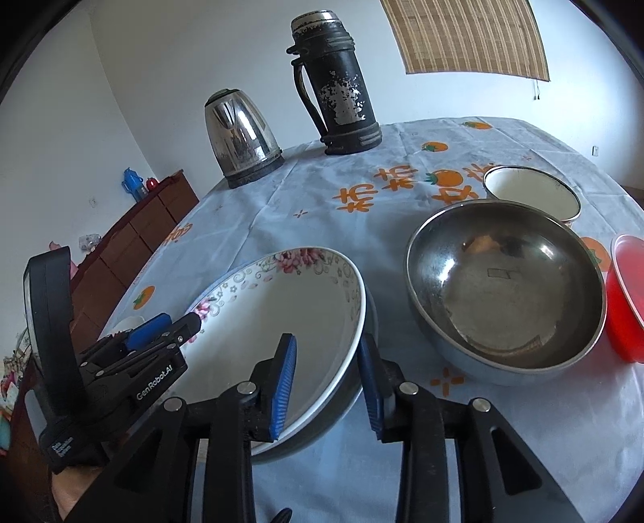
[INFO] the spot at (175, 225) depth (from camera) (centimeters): 198.9
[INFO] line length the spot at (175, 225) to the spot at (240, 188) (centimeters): 190.6
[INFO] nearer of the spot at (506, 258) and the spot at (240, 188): spot at (506, 258)
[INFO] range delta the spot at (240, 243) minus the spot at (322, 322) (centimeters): 16.6
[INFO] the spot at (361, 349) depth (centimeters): 10.4
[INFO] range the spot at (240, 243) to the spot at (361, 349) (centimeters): 27.5
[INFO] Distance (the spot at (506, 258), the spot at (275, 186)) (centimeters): 41.8
